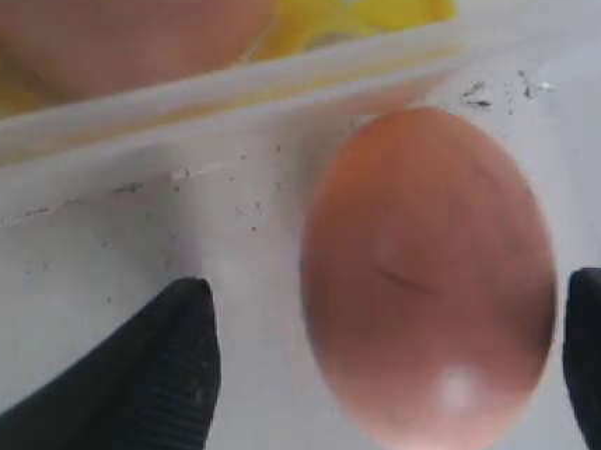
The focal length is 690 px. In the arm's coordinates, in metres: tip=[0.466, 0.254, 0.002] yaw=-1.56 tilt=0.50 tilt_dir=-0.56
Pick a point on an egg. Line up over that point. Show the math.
Egg: pixel (426, 278)
Where the gripper would land: (388, 326)
Offset right in the image ≈ -0.002 m
Offset up in the image ≈ 0.012 m
Image right, in the arm's axes = (cos(yaw), sin(yaw)) = (cos(-1.56), sin(-1.56)) = (0.011, -1.000)
Image up, in the arm's axes = (-sin(yaw), cos(yaw)) = (1.000, 0.011)
Move = offset right × image right + offset up × image up = -0.002 × (0.011, -1.000) + 0.012 × (1.000, 0.011) = (0.012, 0.002) m
Goal = tip + move = (0.466, 0.254) + (0.012, 0.002) = (0.478, 0.256) m
Length of the move = √(0.012² + 0.002²) = 0.012 m
Lined up before moving (within 0.02 m)? 0.012 < 0.02, so yes
